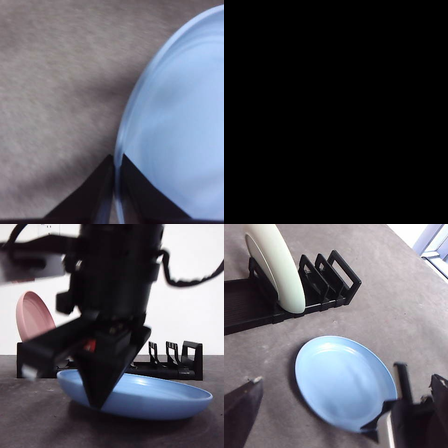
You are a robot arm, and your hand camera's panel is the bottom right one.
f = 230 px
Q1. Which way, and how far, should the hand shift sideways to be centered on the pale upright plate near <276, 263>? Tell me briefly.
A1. Something like 4.2 in left.

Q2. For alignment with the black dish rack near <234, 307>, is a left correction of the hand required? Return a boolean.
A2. True

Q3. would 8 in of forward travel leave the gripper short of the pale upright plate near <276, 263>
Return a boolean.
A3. True

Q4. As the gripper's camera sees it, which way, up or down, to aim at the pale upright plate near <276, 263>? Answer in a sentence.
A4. Shift up.

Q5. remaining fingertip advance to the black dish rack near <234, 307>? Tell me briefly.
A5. 12.5 in ahead.

